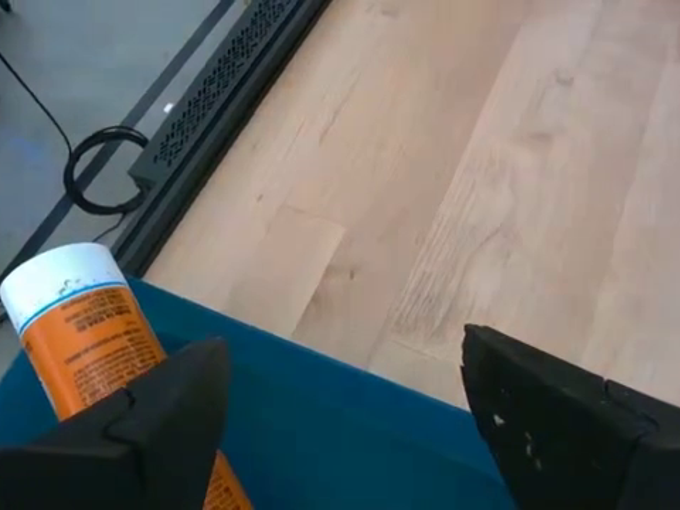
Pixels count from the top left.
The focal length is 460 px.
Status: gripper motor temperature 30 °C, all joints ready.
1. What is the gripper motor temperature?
30 °C
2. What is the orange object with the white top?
It looks like a cylindrical container with small printed text on its side.
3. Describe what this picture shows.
A view past two dark gripper fingers shows an orange and white container by a blue surface, with a light wooden tabletop, a dark perforated strip and a grey floor beyond.
4. distance from camera to pixel (291, 186)? Measure in cm.
31.3 centimetres
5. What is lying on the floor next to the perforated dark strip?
A looped black cable.
6. camera distance: the orange tube located at (85, 340) less than pixel (646, 46)?
Yes
7. Identify whichever of pixel (663, 172) and pixel (84, 106) lies farther from the camera.
Pixel (84, 106)
